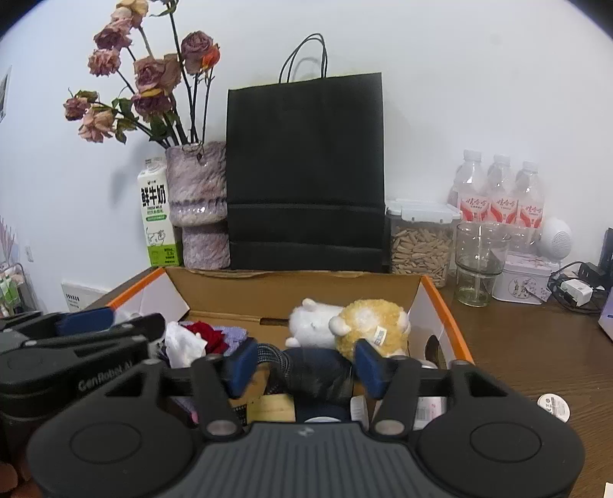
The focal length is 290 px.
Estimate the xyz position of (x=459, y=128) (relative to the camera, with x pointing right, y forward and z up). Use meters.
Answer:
(0.278, 0.414, 0.271)

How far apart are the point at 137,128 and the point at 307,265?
41.6 centimetres

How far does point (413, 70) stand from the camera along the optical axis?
39.2 centimetres

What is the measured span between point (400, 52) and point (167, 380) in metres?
0.580

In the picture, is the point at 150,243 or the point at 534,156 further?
the point at 150,243

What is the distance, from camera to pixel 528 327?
1.005 feet

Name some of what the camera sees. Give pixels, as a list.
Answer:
- coiled black cable (278, 361)

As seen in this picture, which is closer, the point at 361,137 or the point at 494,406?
the point at 494,406

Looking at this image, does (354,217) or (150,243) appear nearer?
(354,217)

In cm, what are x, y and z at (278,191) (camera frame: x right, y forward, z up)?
(-4.5, 43.4, 13.4)

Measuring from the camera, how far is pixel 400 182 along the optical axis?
48.7cm

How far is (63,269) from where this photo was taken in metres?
0.878

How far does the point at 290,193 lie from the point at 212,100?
0.303 metres

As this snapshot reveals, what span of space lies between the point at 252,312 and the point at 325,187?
0.211m

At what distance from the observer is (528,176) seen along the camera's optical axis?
0.383 meters

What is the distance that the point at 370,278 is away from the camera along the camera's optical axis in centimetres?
31.3

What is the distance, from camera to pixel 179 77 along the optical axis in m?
0.341

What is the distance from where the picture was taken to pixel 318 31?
39.7 cm
